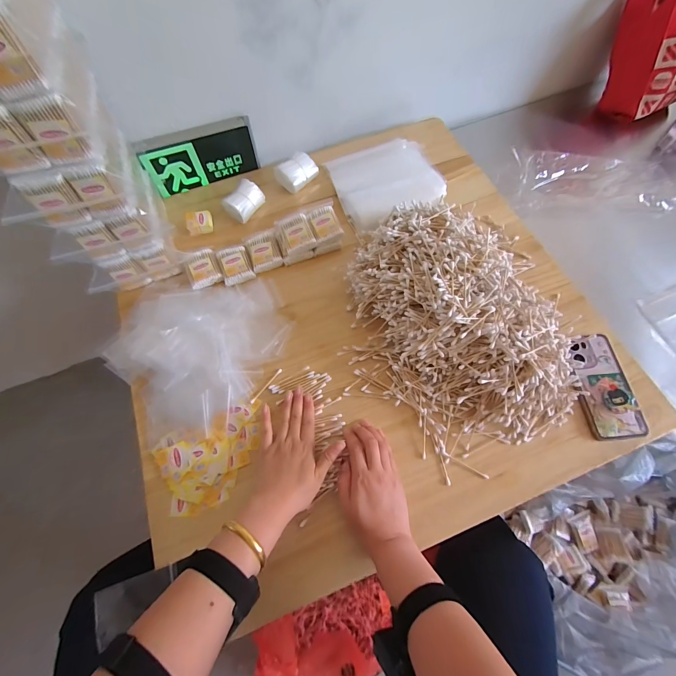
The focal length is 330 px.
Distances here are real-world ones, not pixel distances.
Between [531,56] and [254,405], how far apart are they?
987mm

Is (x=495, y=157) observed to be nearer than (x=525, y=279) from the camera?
No

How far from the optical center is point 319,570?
419 millimetres

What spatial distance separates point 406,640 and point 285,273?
530 millimetres

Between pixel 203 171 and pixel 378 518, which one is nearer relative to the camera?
pixel 378 518

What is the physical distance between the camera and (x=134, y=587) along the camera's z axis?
0.427 meters

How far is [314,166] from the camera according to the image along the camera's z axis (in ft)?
2.210

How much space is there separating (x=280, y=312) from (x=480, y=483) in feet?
1.322

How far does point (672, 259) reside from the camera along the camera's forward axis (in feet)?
2.114

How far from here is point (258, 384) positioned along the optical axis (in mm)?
528

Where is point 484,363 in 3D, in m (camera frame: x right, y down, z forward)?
(0.209, 0.037, 0.467)

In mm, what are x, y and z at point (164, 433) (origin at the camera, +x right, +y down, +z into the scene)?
(-266, 146, 501)

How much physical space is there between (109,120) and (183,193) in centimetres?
19.5

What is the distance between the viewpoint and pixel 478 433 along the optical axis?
480 mm

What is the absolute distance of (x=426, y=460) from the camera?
472mm

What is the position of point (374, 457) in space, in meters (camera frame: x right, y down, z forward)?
(0.049, 0.159, 0.437)

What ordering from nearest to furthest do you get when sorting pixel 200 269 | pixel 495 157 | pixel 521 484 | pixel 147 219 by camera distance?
1. pixel 521 484
2. pixel 147 219
3. pixel 200 269
4. pixel 495 157

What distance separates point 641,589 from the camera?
0.744 m

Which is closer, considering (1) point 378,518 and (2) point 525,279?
(1) point 378,518

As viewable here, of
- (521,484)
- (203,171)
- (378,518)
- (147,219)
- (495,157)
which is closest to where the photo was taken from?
(378,518)

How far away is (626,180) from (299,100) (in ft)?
2.416

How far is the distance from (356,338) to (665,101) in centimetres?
100.4

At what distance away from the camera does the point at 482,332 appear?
1.409ft
